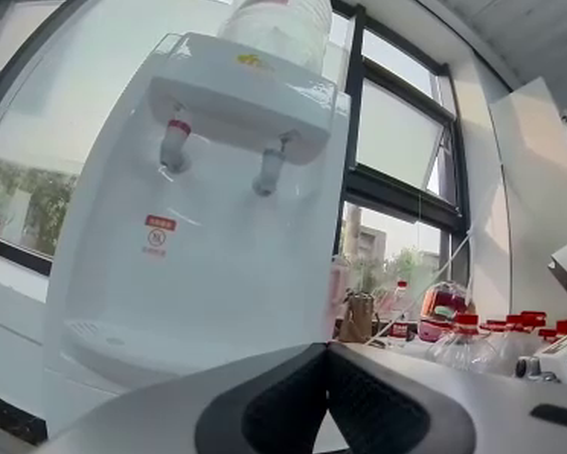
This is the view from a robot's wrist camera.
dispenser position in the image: 189,227
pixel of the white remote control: No white remote control in this image.
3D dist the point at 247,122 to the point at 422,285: 142.2cm.
